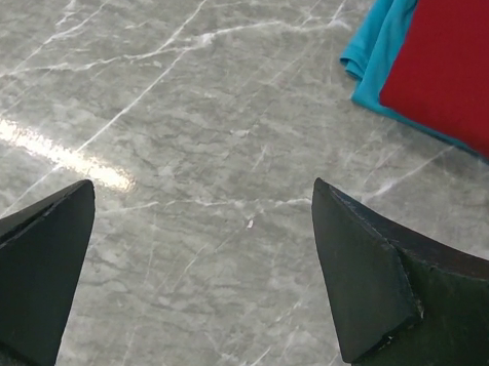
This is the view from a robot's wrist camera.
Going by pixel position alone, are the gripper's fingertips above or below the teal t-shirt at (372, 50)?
below

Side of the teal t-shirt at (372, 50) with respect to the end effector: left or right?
right

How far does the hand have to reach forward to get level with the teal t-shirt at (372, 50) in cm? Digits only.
23.8

